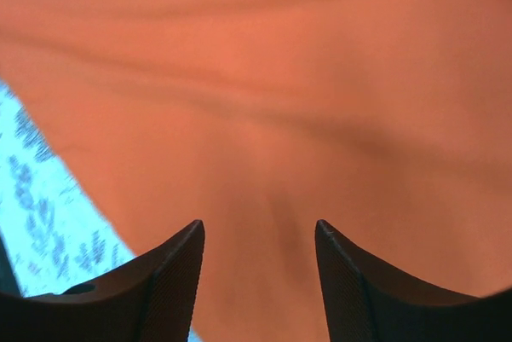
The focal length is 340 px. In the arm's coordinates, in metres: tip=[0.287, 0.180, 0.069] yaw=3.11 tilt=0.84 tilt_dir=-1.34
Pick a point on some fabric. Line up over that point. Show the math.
Fabric: at (60, 242)
Going straight down, the gripper lands at: (284, 210)
Offset right in the image: about -0.180 m
Offset up in the image: about -0.034 m
Image right, in the arm's axes = (cos(yaw), sin(yaw)) = (cos(3.11), sin(3.11)) = (-1.000, 0.032)
Image up, in the arm's axes = (-sin(yaw), cos(yaw)) = (-0.032, -1.000)
Move = offset right * image right + offset up * image up = -0.180 * (-1.000, 0.032) + (-0.034) * (-0.032, -1.000) = (0.181, 0.028) m
New position = tip + move = (0.287, 0.180) + (0.181, 0.028) = (0.468, 0.208) m
Distance to move = sqrt(0.181^2 + 0.028^2) = 0.183 m
Already lined up (within 0.02 m)? 0.183 >= 0.02, so no
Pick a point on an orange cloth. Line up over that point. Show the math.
Orange cloth: at (256, 106)
Going straight down, the gripper lands at: (284, 210)
Offset right in the image: about -0.017 m
Offset up in the image: about 0.062 m
Image right, in the arm's axes = (cos(yaw), sin(yaw)) = (cos(3.11), sin(3.11)) = (-1.000, 0.032)
Image up, in the arm's axes = (-sin(yaw), cos(yaw)) = (-0.032, -1.000)
Move = offset right * image right + offset up * image up = -0.017 * (-1.000, 0.032) + 0.062 * (-0.032, -1.000) = (0.015, -0.063) m
New position = tip + move = (0.287, 0.180) + (0.015, -0.063) = (0.302, 0.117) m
Distance to move = sqrt(0.015^2 + (-0.063)^2) = 0.065 m
Already lined up (within 0.02 m)? 0.065 >= 0.02, so no
